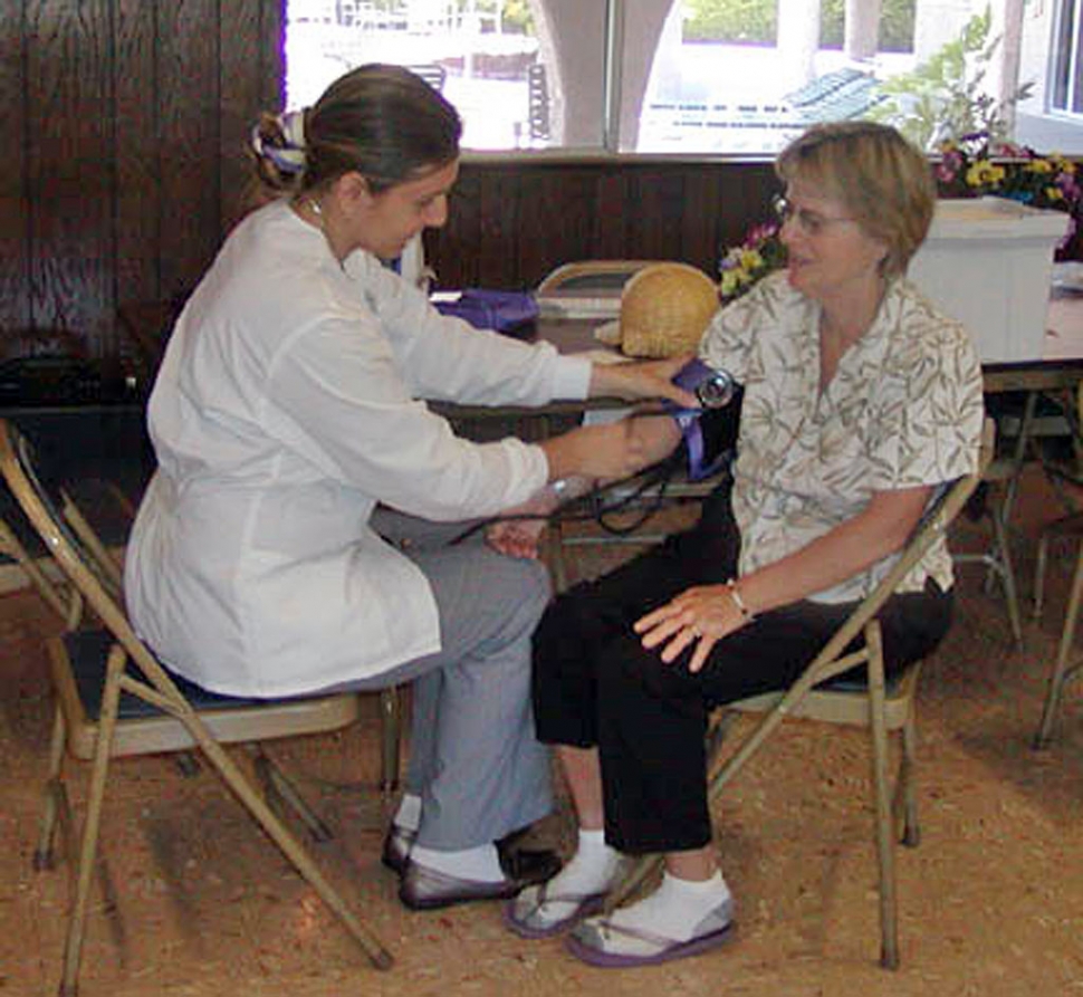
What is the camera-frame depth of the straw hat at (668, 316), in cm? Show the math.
Edge pixels: (619, 308), (719, 308)
True span across the line of sight ≈ 17.2 cm
Span in the image = 719 - 619 = 100 px
Focal length ≈ 1890 px
Depth = focal length · true span / span in the image = 1890 · 17.2 / 100 = 325.1 cm
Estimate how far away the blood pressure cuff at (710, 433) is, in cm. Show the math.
Edge pixels: (741, 387), (690, 480)
True span across the line of sight ≈ 16.6 cm
Span in the image = √((741 - 690)² + (480 - 387)²) = 106 px
Depth = focal length · true span / span in the image = 1890 · 16.6 / 106 = 296.0 cm
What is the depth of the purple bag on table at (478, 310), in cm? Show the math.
Edge pixels: (431, 302), (539, 308)
True span across the line of sight ≈ 20.4 cm
Span in the image = √((539 - 431)² + (308 - 302)²) = 108 px
Depth = focal length · true span / span in the image = 1890 · 20.4 / 108 = 357.0 cm
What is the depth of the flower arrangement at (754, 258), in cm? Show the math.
Edge pixels: (775, 223), (723, 303)
True span across the line of sight ≈ 17.4 cm
Span in the image = √((775 - 723)² + (303 - 223)²) = 95 px
Depth = focal length · true span / span in the image = 1890 · 17.4 / 95 = 346.2 cm
